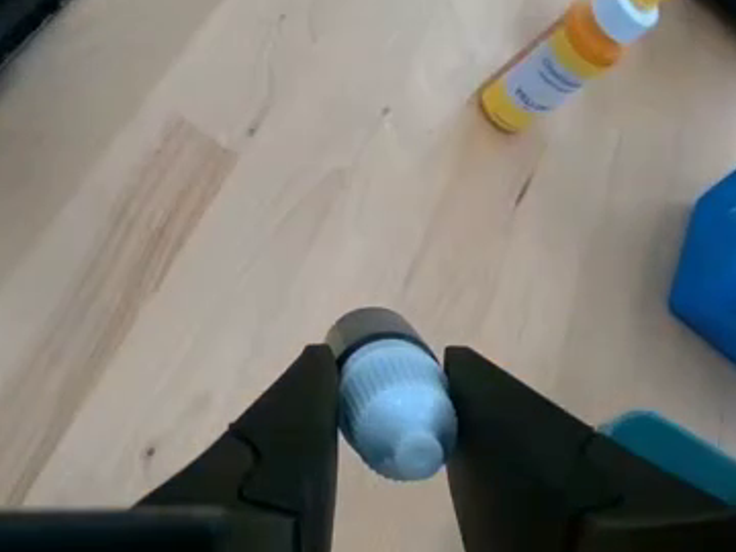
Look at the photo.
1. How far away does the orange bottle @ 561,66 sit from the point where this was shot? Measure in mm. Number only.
325
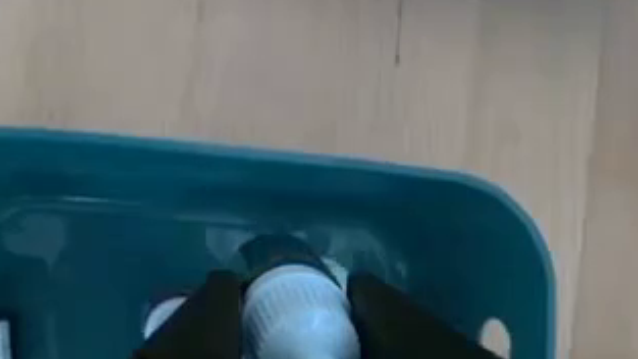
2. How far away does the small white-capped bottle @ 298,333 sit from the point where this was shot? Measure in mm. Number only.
87
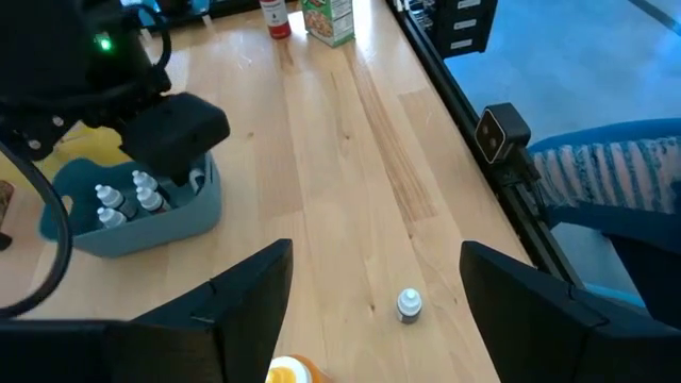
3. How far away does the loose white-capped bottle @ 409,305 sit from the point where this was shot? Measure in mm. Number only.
254
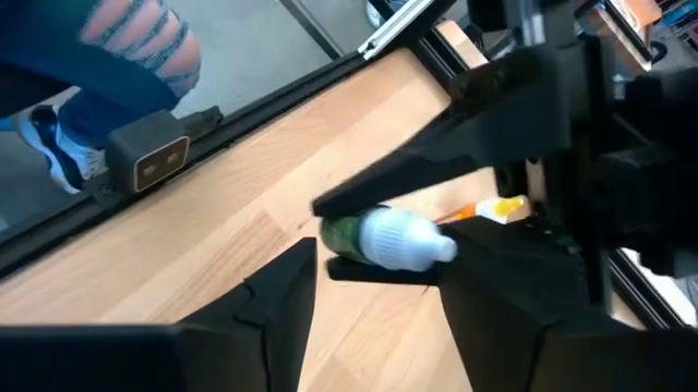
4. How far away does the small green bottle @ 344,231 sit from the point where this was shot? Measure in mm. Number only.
109
